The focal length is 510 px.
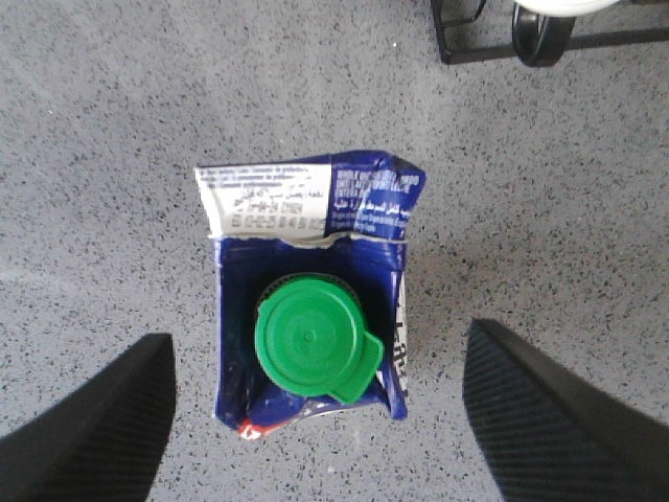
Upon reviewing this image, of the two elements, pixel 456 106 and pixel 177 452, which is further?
pixel 456 106

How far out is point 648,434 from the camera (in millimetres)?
69

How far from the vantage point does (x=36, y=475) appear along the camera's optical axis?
63mm

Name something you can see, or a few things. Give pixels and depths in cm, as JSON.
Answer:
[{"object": "green cap", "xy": [310, 337], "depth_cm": 14.1}, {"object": "milk", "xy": [315, 224], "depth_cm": 15.0}]

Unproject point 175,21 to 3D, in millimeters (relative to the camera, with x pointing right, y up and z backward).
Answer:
(-120, 155, -387)

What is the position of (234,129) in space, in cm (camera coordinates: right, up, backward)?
(-7.2, 7.1, -36.7)

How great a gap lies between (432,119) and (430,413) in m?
0.198

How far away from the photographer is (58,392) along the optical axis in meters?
0.328

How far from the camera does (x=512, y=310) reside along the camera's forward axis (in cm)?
33.5

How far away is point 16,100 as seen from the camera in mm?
374

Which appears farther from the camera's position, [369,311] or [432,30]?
[432,30]

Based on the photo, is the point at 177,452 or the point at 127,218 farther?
the point at 127,218

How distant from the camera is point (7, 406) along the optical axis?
1.072ft

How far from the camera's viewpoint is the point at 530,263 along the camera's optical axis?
0.342 meters

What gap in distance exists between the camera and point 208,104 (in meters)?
0.372

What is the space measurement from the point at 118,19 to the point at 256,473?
33.5 centimetres

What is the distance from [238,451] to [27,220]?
21.1cm

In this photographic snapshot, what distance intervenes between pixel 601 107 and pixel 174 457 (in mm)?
370
